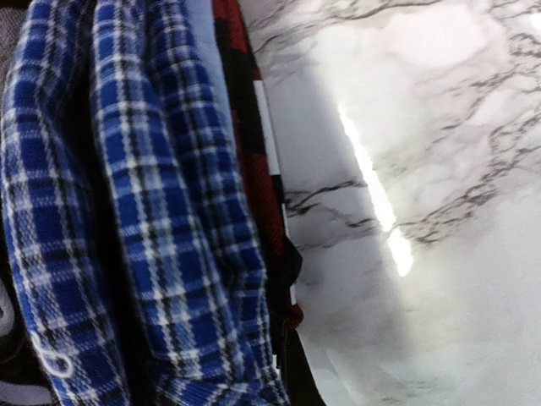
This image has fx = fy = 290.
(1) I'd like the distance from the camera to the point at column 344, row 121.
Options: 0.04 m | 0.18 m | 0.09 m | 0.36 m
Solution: 0.09 m
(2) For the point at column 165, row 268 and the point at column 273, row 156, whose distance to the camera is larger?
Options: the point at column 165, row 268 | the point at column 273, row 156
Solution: the point at column 273, row 156
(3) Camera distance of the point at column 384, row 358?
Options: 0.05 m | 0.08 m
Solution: 0.08 m
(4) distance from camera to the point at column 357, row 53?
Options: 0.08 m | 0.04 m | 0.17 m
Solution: 0.08 m
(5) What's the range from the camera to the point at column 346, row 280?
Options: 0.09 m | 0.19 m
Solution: 0.09 m
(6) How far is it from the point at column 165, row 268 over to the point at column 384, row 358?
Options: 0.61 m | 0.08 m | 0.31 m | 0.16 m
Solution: 0.08 m
